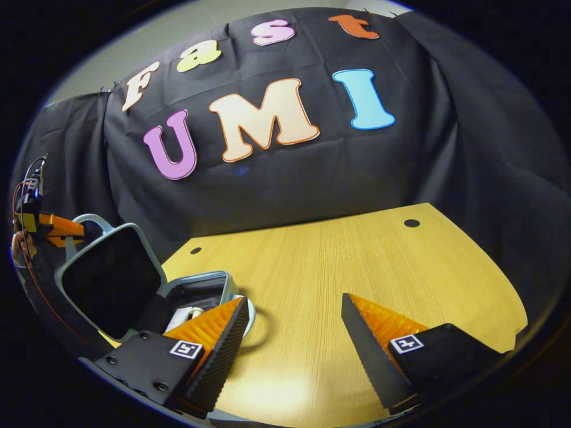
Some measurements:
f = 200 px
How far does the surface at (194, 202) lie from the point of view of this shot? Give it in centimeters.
78.1
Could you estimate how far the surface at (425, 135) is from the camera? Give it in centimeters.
53.2
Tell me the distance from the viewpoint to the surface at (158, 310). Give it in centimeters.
35.9
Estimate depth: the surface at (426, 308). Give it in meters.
0.249
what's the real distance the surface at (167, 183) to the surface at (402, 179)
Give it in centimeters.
101.2
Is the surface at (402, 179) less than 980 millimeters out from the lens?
yes
